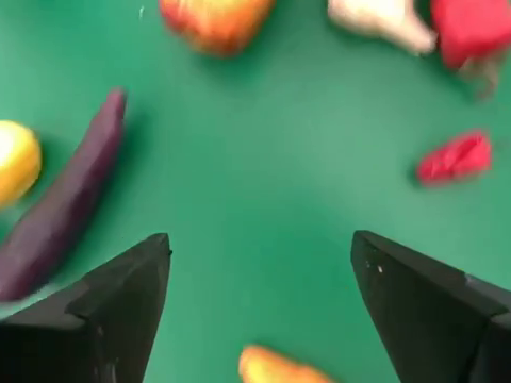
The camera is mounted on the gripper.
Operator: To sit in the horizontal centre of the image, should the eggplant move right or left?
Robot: right
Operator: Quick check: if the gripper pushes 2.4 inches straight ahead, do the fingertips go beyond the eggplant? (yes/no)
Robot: No
